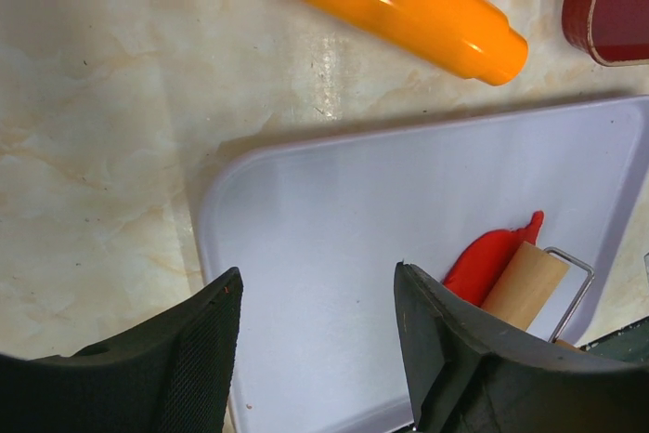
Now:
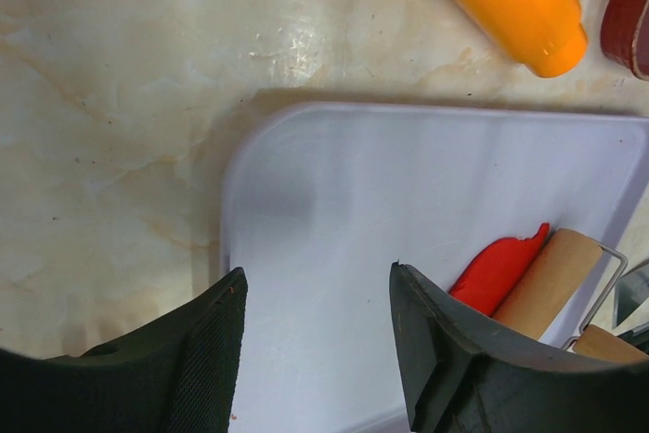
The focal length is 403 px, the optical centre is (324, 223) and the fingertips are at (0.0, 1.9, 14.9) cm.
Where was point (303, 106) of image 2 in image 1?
[258, 151]
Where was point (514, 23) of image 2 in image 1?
[441, 50]
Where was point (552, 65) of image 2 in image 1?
[499, 73]
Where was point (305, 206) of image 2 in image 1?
[278, 229]
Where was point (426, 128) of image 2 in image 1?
[383, 149]
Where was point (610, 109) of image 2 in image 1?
[593, 93]
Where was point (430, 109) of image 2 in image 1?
[383, 133]
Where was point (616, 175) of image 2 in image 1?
[614, 155]
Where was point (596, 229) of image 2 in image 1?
[601, 210]
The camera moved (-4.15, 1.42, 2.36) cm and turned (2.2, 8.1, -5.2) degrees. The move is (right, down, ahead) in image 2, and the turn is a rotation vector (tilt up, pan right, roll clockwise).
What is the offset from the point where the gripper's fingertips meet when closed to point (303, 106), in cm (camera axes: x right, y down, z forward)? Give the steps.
Match in image 1: (258, 151)
Lens distortion: small
With the camera's turn undone = (258, 151) rotated by (-2.2, -8.1, 5.2) degrees = (205, 156)
Shift in x = 205 - 303 = -98 px
Pixels from centre = 205 - 324 = -119 px
Depth = (focal length × move right - pixels from centre × move ahead) / shift = (403 × (-4.15) - (-119) × 2.36) / (-98) = (-1672.45 - (-280.84)) / (-98) = -1391.61 / (-98) = 14.2 cm
Right of the camera = (x - centre x) × depth / focal length = (303 - 324) × 14.2 / 403 = -0.7 cm
Down from the camera = (y - centre y) × depth / focal length = (106 - 223) × 14.2 / 403 = -4.1 cm
Offset = (right, down, depth) - fingertips = (-0.7, -4.1, 14.2) - (0.0, 1.9, 14.9) = (-0.7, -6.0, -0.7) cm
Would closing now pinch that exact spot? no
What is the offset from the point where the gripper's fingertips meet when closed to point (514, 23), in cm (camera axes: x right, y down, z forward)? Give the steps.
Match in image 1: (441, 50)
Lens distortion: small
With the camera's turn undone = (441, 50) rotated by (-2.2, -8.1, 5.2) degrees = (394, 81)
Shift in x = 394 - 514 = -120 px
Pixels from centre = 394 - 324 = 70 px
Depth = (focal length × move right - pixels from centre × move ahead) / shift = (403 × (-4.15) - 70 × 2.36) / (-120) = (-1672.45 - 165.2) / (-120) = -1837.65 / (-120) = 15.3 cm
Right of the camera = (x - centre x) × depth / focal length = (514 - 324) × 15.3 / 403 = 7.2 cm
Down from the camera = (y - centre y) × depth / focal length = (23 - 223) × 15.3 / 403 = -7.6 cm
Offset = (right, down, depth) - fingertips = (7.2, -7.6, 15.3) - (0.0, 1.9, 14.9) = (7.2, -9.5, 0.4) cm
Would closing now pinch that exact spot? no
